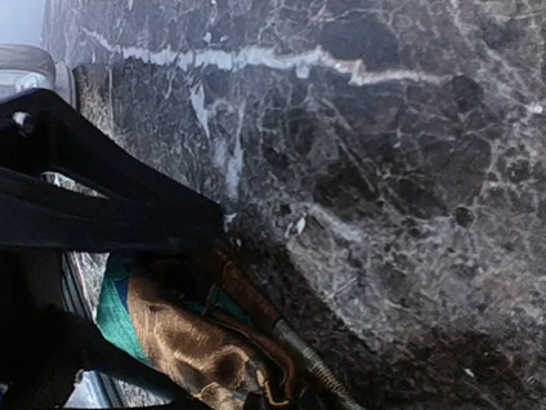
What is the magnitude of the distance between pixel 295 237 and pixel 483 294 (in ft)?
0.162

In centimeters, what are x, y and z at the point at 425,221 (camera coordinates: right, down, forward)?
(2.7, 0.3, 7.6)

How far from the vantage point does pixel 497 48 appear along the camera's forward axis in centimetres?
6.1

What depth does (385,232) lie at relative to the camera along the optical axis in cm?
8.4

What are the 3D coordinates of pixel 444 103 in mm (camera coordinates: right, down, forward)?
(30, -17, 70)

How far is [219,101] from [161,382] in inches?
3.68

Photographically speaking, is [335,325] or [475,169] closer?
[475,169]

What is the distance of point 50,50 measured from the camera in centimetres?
40.2

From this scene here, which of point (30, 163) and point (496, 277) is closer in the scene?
point (496, 277)

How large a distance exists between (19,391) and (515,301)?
14.6 centimetres

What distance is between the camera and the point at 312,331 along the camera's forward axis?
4.06 inches

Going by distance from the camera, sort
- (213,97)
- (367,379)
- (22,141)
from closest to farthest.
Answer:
(367,379) → (22,141) → (213,97)

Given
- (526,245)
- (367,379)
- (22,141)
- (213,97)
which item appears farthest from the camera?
(213,97)

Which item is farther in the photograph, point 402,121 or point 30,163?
point 30,163

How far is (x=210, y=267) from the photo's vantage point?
0.411 feet

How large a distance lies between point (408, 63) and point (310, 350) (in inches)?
2.72

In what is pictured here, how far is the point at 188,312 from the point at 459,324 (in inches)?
2.45

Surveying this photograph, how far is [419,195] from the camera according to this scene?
3.02 inches

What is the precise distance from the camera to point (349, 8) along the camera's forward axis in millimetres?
85

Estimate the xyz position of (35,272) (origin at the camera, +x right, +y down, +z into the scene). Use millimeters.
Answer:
(-85, 25, 142)

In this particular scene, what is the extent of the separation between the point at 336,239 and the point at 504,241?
3.9 centimetres

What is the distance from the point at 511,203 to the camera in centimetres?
6.2

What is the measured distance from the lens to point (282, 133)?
10.7cm
